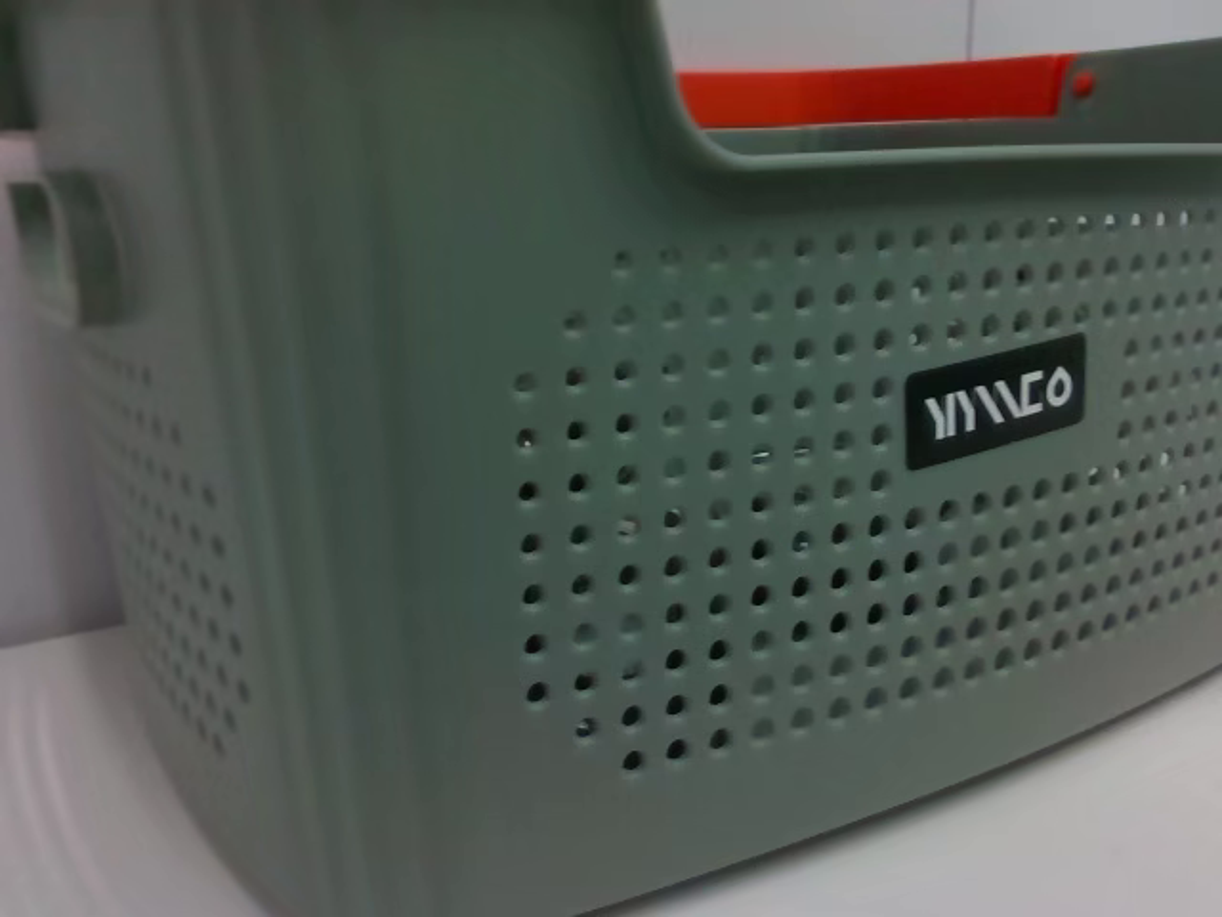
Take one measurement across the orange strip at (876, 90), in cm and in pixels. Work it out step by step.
Physical span ≈ 2.3 cm
Opposite edges: (876, 68), (878, 121)
Span in pixels = √((878 - 876)² + (121 - 68)²) = 53 px
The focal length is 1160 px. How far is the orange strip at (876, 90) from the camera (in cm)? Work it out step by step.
Distance from the camera = focal length × physical span / span in pixels = 1160 × 2.3 / 53 = 50.3 cm
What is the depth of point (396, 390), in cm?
19.9
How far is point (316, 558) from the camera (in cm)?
20.7
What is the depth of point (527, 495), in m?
0.22
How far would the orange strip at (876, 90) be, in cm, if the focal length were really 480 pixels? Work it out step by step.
Distance from the camera = focal length × physical span / span in pixels = 480 × 2.3 / 53 = 20.8 cm
